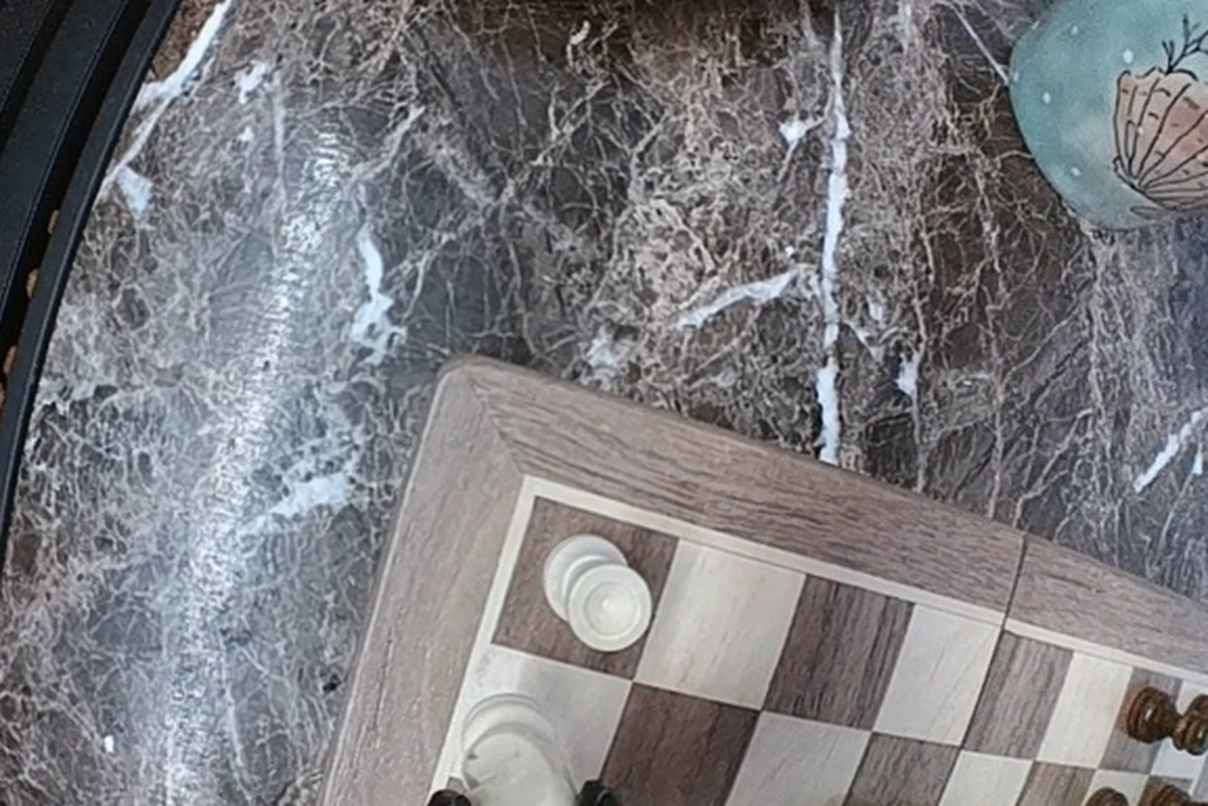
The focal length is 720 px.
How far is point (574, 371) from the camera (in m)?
0.16
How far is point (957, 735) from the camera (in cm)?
14.2
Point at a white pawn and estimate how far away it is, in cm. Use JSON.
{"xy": [601, 599], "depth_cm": 12.9}
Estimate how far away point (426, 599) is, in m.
0.14
